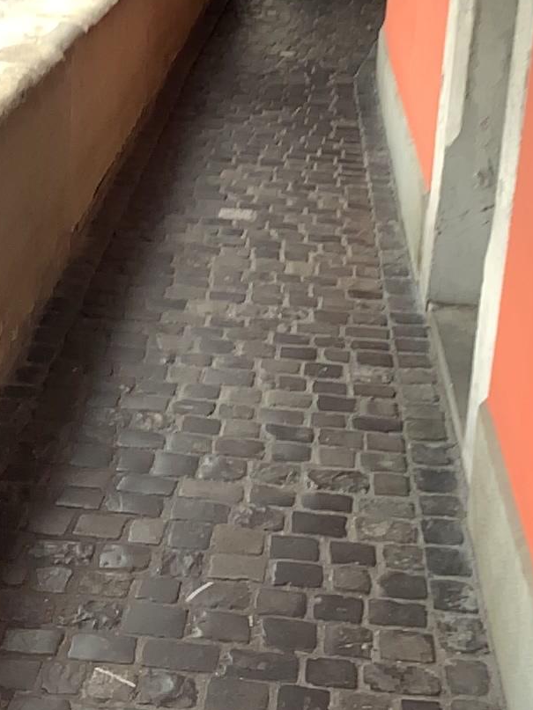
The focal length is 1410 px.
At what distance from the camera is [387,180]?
190 inches

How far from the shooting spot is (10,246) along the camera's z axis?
324 centimetres

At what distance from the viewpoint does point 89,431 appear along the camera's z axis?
3065 millimetres

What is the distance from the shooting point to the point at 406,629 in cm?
246

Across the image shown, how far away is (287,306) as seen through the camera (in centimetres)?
381

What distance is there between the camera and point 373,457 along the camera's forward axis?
303cm

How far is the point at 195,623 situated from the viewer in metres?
2.44

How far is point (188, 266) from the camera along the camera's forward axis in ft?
13.3

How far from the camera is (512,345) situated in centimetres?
230
